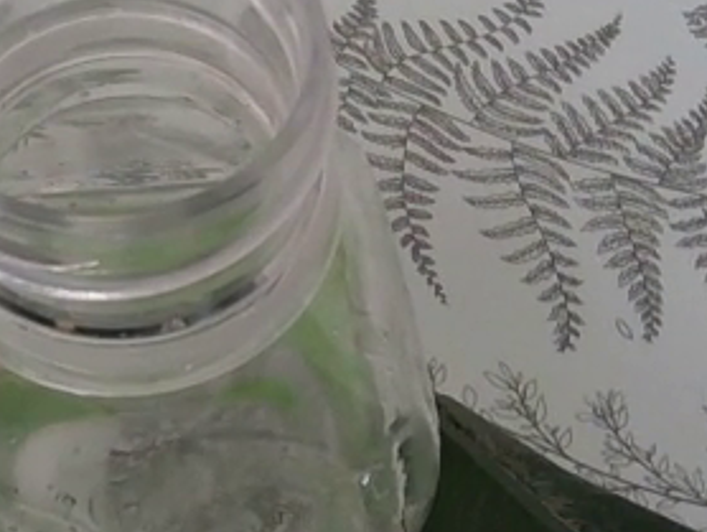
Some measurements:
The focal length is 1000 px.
**Question:** I'm wondering how far the spot at (525, 161) is from the green bottle located at (158, 446). I need it in centimetres.
**Answer:** 18.5 cm.

**Question:** For the spot at (525, 161) and the spot at (184, 360), which is farther from the camera?
**Answer:** The spot at (525, 161).

**Question:** the green bottle located at (158, 446) further than 4 cm from cam
(yes/no)
**Answer:** Yes.

**Question:** i need the depth for the spot at (342, 472)
I need it in centimetres.
**Answer:** 9.9 cm.

**Question:** distance from camera to the spot at (598, 347)? I need it in centimetres.
**Answer:** 23.7 cm.

**Question:** How far does the spot at (158, 497) lie from the point of view of this shot? I need it in centimetres.
**Answer:** 9.1 cm.

**Question:** Is the spot at (542, 8) out past 70 cm from the camera? (yes/no)
**Answer:** No.

